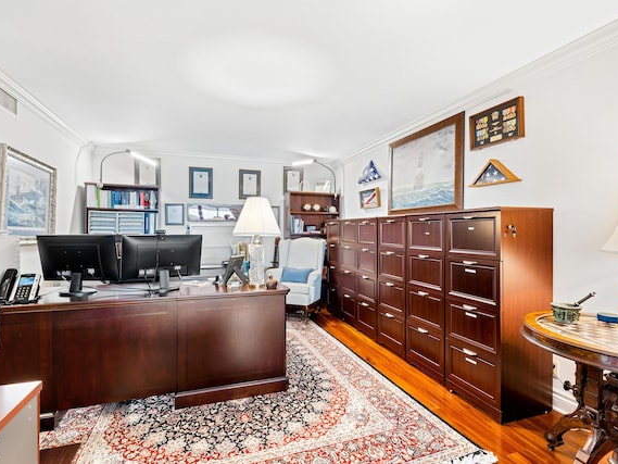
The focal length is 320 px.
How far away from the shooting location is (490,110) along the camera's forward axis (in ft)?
9.29

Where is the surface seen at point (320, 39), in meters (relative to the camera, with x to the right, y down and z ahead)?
(0.08, -1.25, 2.11)

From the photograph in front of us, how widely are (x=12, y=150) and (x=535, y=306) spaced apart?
172 inches

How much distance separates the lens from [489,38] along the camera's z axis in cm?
210

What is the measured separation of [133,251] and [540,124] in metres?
3.14

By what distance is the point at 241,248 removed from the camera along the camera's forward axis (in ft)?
14.7

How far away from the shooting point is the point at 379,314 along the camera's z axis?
360 cm

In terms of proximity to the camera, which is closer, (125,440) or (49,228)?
(125,440)

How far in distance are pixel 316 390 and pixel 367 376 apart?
1.71 feet

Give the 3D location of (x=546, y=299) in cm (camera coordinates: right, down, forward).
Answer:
(171, 48, 238)

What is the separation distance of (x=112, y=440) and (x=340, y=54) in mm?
2903

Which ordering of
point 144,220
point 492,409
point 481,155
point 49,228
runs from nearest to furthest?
1. point 492,409
2. point 481,155
3. point 49,228
4. point 144,220

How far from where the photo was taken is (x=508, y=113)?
267 cm

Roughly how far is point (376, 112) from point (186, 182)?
3.17m

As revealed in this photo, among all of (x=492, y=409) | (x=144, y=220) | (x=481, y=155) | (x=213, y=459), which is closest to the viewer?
(x=213, y=459)

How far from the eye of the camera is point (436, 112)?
335 centimetres

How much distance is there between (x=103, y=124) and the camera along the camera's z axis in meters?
3.75

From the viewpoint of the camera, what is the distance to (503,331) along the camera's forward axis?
2.21 metres

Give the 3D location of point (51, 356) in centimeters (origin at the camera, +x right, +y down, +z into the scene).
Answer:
(-166, 80, 205)

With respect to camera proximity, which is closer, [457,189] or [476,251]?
[476,251]

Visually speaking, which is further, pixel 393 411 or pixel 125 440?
pixel 393 411

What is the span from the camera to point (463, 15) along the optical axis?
6.18 ft

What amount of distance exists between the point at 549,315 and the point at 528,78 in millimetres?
1760
